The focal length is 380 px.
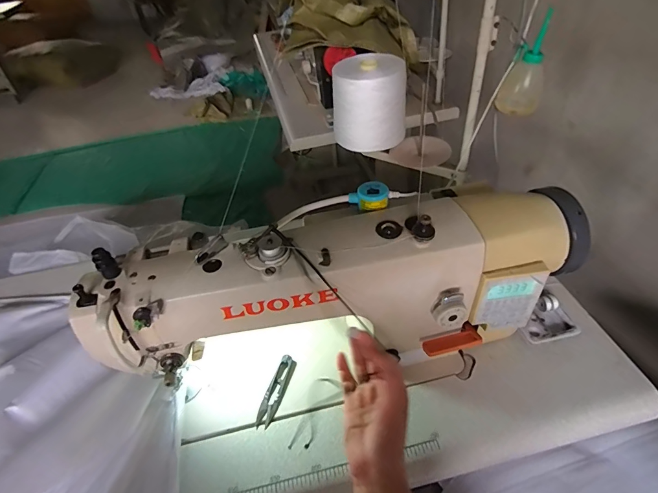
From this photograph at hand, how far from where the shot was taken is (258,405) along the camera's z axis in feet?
1.728

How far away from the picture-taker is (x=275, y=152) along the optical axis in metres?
2.607

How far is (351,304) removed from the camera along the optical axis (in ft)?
1.423

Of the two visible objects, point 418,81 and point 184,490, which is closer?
point 184,490

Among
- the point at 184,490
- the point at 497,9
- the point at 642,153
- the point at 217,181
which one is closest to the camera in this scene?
the point at 184,490

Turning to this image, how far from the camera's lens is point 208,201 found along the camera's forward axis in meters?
2.550

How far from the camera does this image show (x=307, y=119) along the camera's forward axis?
4.189 feet

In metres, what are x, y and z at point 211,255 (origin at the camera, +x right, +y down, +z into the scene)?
(-0.133, 0.010, 0.428)

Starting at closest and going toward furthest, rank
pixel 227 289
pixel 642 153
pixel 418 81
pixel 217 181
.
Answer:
pixel 227 289
pixel 642 153
pixel 418 81
pixel 217 181

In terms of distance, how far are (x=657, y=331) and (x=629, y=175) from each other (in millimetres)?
352

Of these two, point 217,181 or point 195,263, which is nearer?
point 195,263

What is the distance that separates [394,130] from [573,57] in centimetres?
40.1

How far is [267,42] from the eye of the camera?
6.238 feet

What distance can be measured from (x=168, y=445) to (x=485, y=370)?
445mm

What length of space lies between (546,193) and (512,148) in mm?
653

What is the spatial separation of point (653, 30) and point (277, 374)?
0.835 m

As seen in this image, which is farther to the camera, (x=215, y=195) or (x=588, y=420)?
(x=215, y=195)

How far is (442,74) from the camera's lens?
1149mm

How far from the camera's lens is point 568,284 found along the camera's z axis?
978mm

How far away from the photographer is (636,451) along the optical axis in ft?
2.009

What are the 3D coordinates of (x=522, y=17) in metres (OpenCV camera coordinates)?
(0.296, -0.349, 0.579)

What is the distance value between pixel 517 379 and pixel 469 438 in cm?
11.5

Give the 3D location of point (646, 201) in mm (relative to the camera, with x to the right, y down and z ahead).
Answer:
(606, -86, 725)
